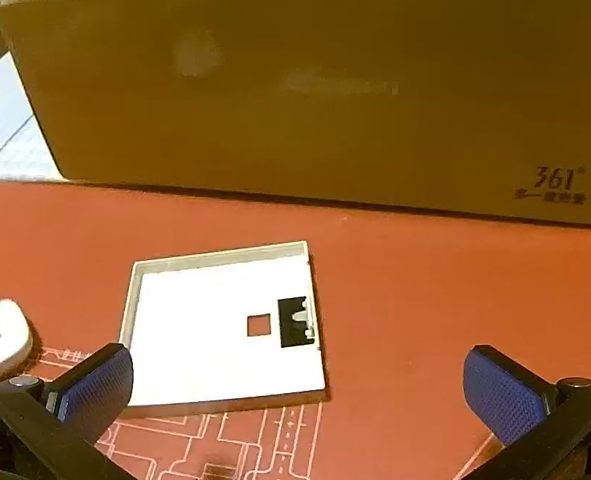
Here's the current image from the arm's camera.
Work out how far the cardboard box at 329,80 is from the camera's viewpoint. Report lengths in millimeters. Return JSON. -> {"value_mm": 240}
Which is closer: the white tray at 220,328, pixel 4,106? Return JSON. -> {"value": "white tray at 220,328"}
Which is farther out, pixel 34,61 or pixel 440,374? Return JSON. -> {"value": "pixel 34,61"}
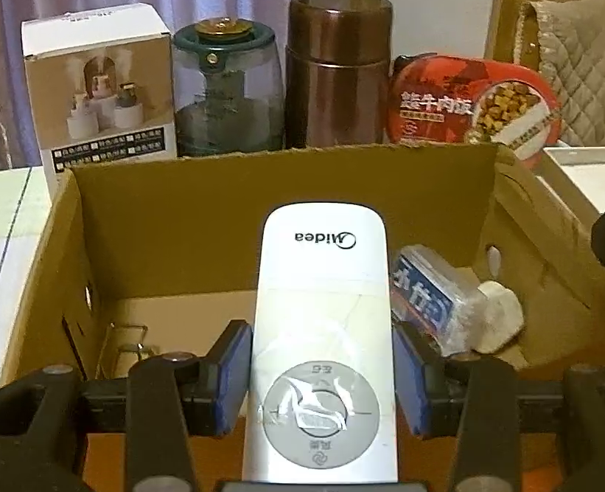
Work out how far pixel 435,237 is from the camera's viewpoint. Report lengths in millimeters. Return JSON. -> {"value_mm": 454}
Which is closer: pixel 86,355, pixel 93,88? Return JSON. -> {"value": "pixel 86,355"}
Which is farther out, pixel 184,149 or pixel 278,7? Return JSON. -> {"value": "pixel 278,7"}
